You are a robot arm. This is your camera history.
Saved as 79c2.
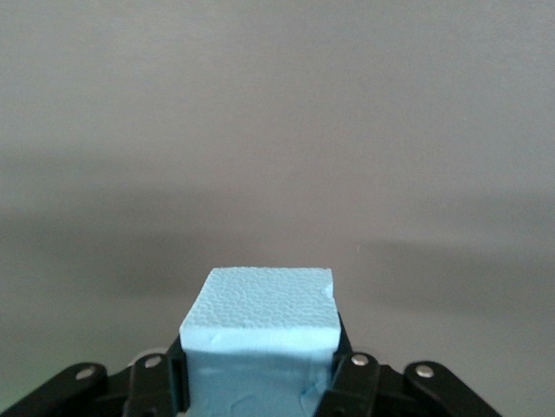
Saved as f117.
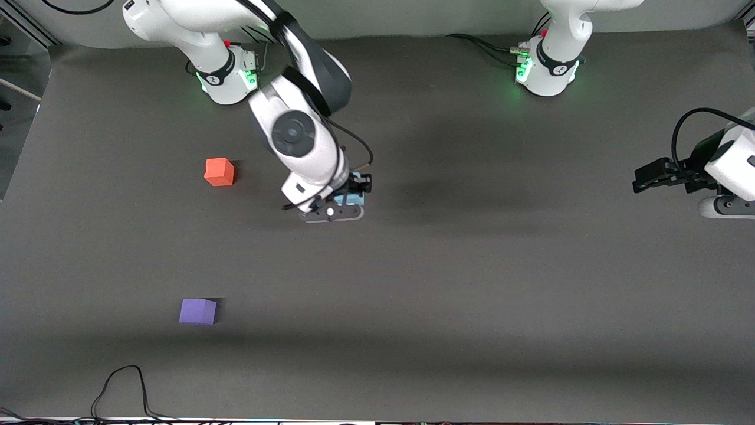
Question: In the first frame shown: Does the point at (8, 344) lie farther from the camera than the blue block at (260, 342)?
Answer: Yes.

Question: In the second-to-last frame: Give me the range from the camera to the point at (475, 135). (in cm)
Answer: About 32.9 cm.

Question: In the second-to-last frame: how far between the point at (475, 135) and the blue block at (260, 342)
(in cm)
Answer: About 30.7 cm.

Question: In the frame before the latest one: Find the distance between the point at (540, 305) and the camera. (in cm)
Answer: About 36.7 cm.

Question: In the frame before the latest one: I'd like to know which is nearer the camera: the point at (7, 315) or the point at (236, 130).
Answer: The point at (236, 130).

